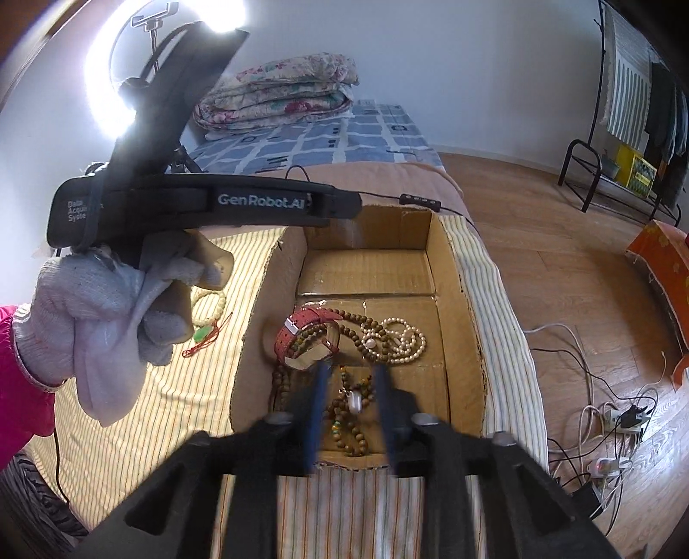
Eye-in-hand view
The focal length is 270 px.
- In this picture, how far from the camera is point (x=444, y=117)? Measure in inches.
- roughly 48.9 in
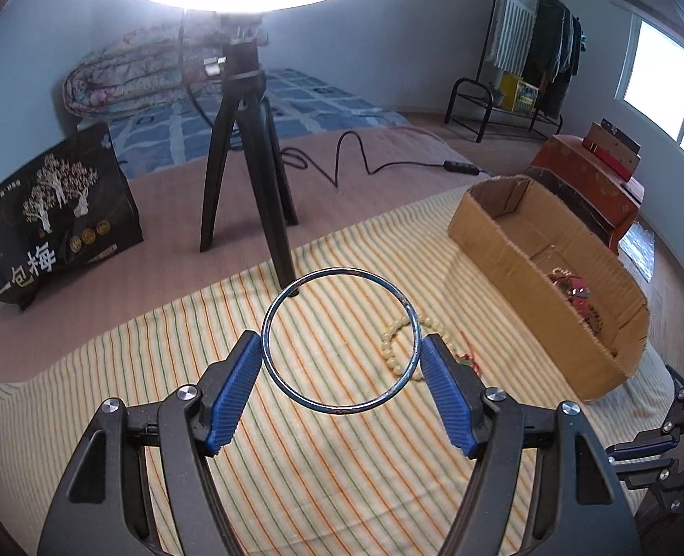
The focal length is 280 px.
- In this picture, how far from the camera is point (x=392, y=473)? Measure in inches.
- roughly 5.9 in
